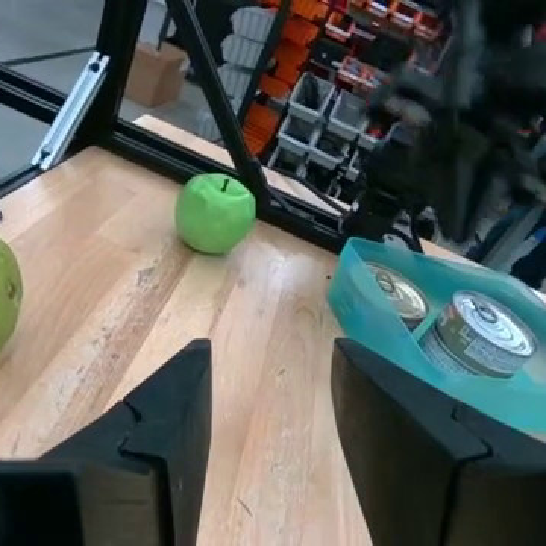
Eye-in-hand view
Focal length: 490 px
Is the apple located left or right of the gripper in the camera view?
left
gripper goes 26 cm forward, fingertips short of the apple?
yes
